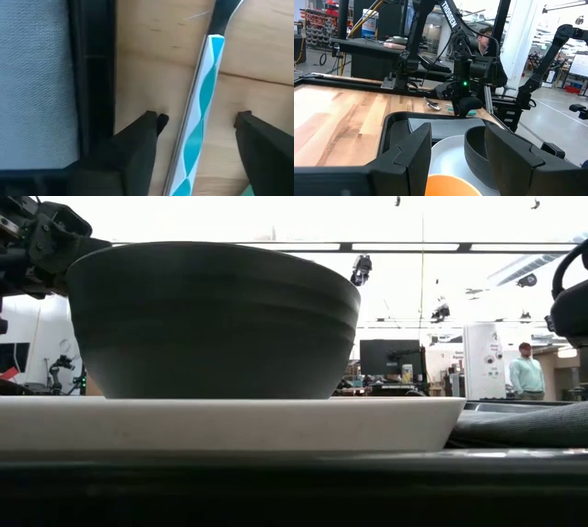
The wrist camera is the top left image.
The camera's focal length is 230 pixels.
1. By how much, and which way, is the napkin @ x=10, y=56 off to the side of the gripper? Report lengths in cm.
Looks like 7.0 centimetres to the left.
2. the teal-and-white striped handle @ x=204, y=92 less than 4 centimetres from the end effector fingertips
Yep.
